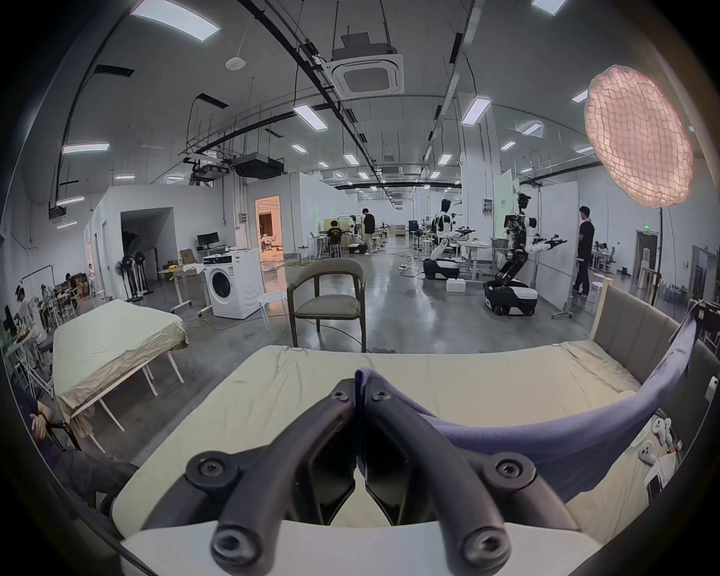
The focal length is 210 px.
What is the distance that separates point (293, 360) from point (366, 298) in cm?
232.7

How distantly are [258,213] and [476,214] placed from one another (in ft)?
24.494

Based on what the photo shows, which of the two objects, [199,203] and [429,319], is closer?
[429,319]

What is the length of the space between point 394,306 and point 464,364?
2.012m

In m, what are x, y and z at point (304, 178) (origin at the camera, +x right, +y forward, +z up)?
(-1.966, 6.655, 3.845)

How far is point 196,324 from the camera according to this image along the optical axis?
2.312 metres

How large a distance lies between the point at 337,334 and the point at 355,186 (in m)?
6.717

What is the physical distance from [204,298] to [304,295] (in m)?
2.047

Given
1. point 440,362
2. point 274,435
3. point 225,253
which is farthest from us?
point 225,253

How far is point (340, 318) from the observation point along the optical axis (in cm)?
153.9

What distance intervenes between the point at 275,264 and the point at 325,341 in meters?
5.032

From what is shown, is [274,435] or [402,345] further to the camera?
[402,345]

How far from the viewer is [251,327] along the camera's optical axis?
2.270 metres

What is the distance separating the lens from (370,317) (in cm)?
255.9

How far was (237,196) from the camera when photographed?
6.401 metres

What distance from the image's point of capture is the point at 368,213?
21.967 feet

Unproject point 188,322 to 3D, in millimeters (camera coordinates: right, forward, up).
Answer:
(-2449, 2351, -487)

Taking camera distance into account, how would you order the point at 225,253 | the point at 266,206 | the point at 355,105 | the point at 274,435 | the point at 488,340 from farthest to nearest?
the point at 266,206
the point at 355,105
the point at 225,253
the point at 488,340
the point at 274,435

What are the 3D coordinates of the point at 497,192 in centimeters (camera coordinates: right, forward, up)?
(280.7, 349.4, 196.0)

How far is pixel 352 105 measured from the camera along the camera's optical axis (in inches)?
198.49

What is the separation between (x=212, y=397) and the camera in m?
0.654

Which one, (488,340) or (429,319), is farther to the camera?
(429,319)

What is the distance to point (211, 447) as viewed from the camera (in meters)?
0.436
